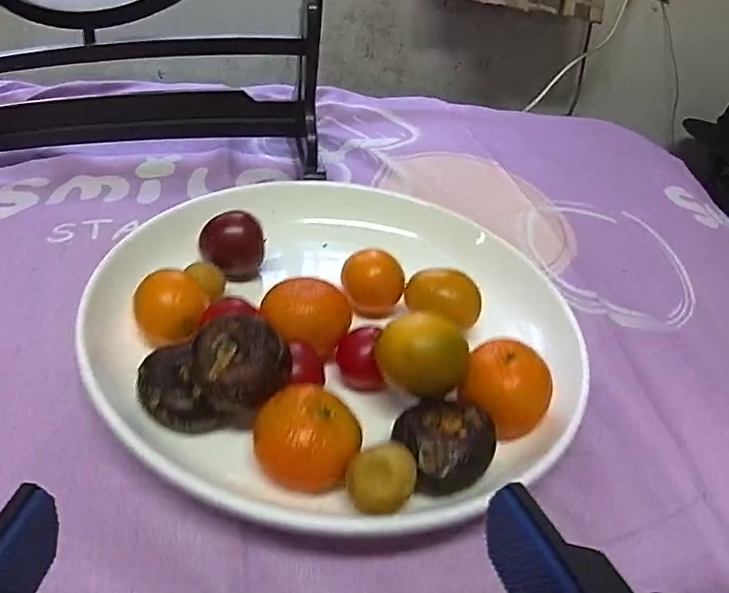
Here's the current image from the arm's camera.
Prompt: i need the depth for the white plate at (550,303)
Response: 32.0 cm

Prompt: Taking 30 cm as the threshold, is the surface at (437,353) beyond it from the camera?
Response: nope

Prompt: How far from the camera would you say the fruits at (306,367) is?
Response: 25.0 cm

Prompt: Give me the range from the camera to the surface at (582,94).
Response: 114.8 cm

Prompt: how far away is the surface at (657,287) from the camera in this shot
Response: 39.3 cm

Prompt: Depth of the surface at (262,483) from the viewer?
Response: 22.3 cm

Prompt: Identify the one closer to the camera: the surface at (727,337) or the surface at (140,443).
Response: the surface at (140,443)

